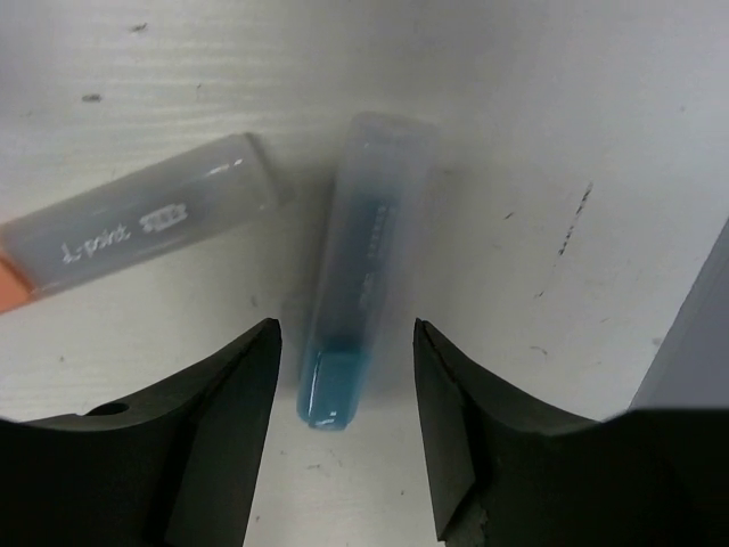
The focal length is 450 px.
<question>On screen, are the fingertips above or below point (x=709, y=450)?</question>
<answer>above</answer>
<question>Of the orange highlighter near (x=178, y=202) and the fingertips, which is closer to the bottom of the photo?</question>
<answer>the fingertips</answer>
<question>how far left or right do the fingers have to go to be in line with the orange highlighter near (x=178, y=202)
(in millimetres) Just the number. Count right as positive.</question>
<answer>-44</answer>
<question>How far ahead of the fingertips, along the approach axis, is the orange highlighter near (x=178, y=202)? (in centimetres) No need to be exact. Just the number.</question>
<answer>1</answer>
